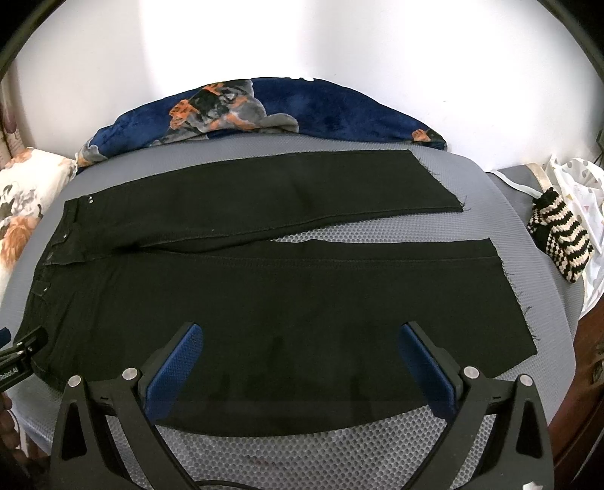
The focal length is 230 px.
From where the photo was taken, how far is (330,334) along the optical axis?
168 mm

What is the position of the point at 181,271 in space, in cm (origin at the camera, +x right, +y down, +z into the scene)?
(-11.3, 1.6, 20.2)

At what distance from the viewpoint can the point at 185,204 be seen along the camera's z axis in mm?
274

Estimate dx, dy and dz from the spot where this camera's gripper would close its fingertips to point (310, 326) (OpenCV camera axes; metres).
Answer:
(0.007, 0.018, 0.043)

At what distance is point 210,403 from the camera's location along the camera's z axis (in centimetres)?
13.1

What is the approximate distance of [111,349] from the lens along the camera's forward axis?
0.142 m

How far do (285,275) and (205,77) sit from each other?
1.768 feet

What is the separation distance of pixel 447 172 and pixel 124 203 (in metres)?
0.572

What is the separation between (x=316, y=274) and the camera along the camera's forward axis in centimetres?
20.4

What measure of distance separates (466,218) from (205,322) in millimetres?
344

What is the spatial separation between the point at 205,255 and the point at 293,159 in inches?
8.87

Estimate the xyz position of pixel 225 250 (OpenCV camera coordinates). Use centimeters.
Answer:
(-7.3, -0.4, 22.3)

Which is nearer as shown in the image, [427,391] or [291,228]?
[427,391]

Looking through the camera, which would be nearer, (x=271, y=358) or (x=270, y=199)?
(x=271, y=358)

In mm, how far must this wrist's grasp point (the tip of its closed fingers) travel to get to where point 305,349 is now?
44

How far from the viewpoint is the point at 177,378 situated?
0.258 feet

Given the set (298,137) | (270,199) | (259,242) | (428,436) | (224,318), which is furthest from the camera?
(298,137)

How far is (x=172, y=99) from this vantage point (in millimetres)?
385

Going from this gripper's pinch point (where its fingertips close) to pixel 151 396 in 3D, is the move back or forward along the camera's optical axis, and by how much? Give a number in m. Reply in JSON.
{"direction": "back", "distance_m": 0.072}

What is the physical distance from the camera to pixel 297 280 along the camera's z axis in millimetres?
201

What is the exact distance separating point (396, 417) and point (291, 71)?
61.3 cm

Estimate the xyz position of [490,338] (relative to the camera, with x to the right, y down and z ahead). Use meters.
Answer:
(0.175, 0.076, 0.150)

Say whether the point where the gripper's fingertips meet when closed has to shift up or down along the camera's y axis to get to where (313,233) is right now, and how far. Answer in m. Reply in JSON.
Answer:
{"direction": "up", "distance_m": 0.059}

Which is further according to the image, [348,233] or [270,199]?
[270,199]

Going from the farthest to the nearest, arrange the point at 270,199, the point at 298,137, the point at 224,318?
1. the point at 298,137
2. the point at 270,199
3. the point at 224,318

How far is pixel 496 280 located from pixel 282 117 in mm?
449

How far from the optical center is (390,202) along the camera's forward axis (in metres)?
0.281
